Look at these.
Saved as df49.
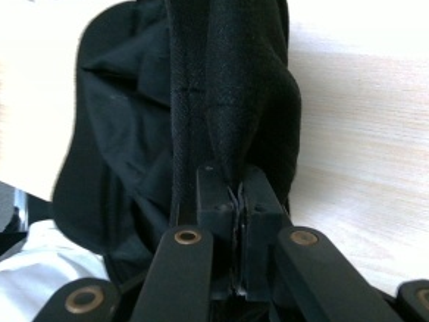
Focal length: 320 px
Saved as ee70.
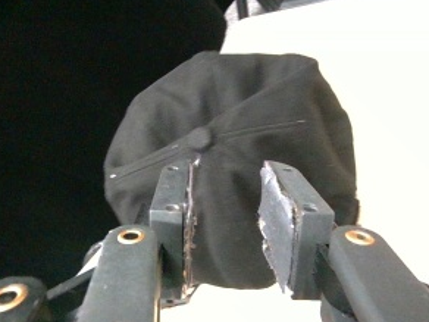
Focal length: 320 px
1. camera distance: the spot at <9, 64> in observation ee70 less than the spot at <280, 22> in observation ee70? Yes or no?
no
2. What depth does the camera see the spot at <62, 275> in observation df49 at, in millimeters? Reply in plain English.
The camera is separated from the spot at <62, 275> in observation df49 by 388 mm.
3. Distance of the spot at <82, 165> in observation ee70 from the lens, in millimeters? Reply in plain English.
Seen from the camera, the spot at <82, 165> in observation ee70 lies at a depth of 1232 mm.
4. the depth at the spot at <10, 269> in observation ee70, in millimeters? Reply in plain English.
The depth of the spot at <10, 269> in observation ee70 is 1226 mm.
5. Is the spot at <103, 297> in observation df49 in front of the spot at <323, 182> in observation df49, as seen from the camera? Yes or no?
yes
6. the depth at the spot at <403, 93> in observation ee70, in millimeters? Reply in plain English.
The distance between the lens and the spot at <403, 93> in observation ee70 is 400 mm.
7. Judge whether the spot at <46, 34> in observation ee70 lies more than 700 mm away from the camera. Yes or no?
yes
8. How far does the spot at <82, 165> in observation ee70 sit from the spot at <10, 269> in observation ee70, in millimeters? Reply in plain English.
The segment joining the spot at <10, 269> in observation ee70 and the spot at <82, 165> in observation ee70 has a length of 513 mm.
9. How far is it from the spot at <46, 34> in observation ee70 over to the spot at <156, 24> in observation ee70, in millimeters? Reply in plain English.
The straight-line distance between the spot at <46, 34> in observation ee70 and the spot at <156, 24> in observation ee70 is 395 mm.
